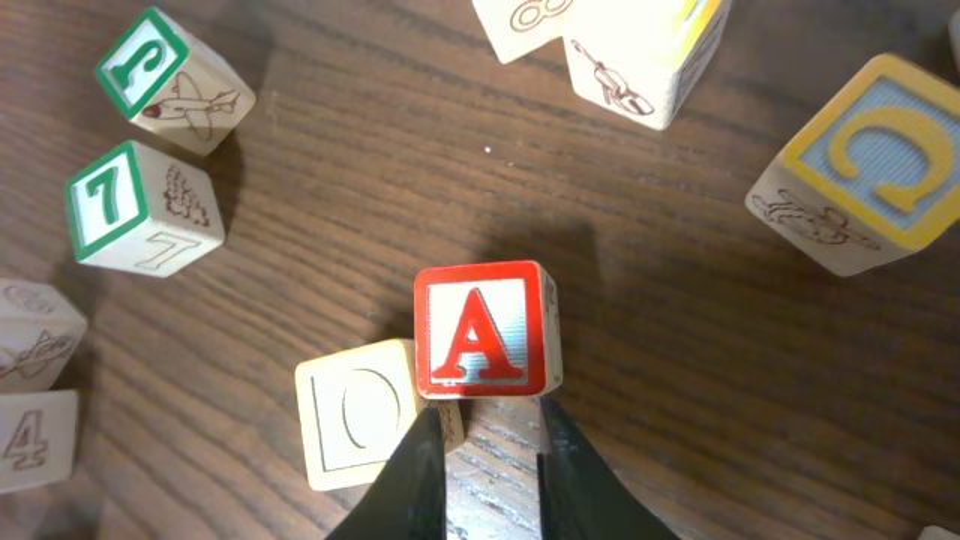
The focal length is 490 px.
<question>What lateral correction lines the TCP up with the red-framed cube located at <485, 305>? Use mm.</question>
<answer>Right 2 mm</answer>
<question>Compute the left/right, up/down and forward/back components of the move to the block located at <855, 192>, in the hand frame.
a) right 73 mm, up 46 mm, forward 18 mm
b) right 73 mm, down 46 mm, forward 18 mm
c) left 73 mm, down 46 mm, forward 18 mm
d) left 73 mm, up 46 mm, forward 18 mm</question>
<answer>a</answer>
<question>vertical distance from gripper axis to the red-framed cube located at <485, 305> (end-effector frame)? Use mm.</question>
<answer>Up 19 mm</answer>
